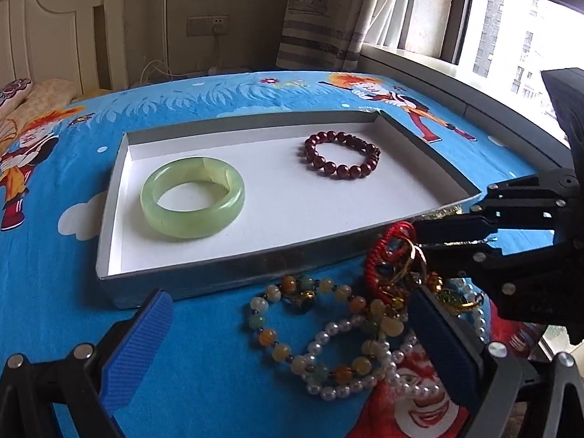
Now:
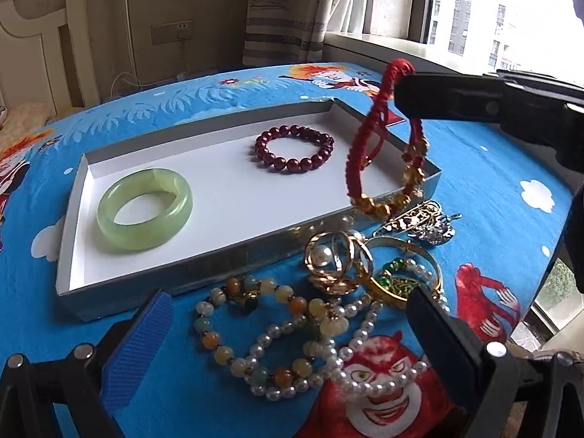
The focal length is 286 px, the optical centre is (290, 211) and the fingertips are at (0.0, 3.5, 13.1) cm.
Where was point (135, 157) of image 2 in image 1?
[177, 144]
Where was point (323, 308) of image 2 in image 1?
[383, 309]
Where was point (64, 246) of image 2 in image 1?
[105, 226]
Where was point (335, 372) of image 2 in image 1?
[389, 374]
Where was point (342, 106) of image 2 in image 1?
[387, 118]
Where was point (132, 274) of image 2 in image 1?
[185, 264]
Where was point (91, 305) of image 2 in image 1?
[131, 293]
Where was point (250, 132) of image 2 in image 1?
[298, 133]
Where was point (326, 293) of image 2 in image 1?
[382, 296]
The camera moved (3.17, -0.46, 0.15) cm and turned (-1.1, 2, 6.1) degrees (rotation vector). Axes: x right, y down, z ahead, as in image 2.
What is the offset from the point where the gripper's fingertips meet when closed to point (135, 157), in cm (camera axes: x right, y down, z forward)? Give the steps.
Same point in image 1: (177, 144)
Lens distortion: too large to triangulate
Depth by eye ≈ 25.3 cm
Right of the camera ≈ -15.6 cm
Down from the camera ≈ -5.4 cm
Offset = (right, down, depth) - fingertips = (-15.6, -5.4, 25.3) - (0.0, 3.5, 13.1) = (-15.6, -8.9, 12.2) cm
Between the fingers? no
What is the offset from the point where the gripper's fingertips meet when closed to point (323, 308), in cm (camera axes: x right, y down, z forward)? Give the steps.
Same point in image 1: (383, 309)
Lens distortion: too large to triangulate
Depth by eye ≈ 13.9 cm
Right of the camera ≈ 1.7 cm
Down from the camera ≈ 4.9 cm
Offset = (right, down, depth) - fingertips = (1.7, 4.9, 13.9) - (0.0, 3.5, 13.1) = (1.7, 1.4, 0.8) cm
Between the fingers? maybe
